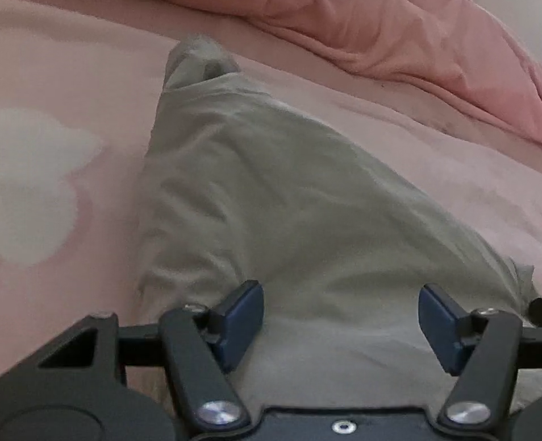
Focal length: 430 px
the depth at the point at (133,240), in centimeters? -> 18.7cm from the camera.
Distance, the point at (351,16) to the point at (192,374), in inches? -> They're about 23.6in apart.
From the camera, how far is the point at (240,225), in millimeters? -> The depth is 159mm.
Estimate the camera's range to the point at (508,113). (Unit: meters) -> About 0.735m.
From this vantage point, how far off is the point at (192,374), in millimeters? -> Close to 75mm.
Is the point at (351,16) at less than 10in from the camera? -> no
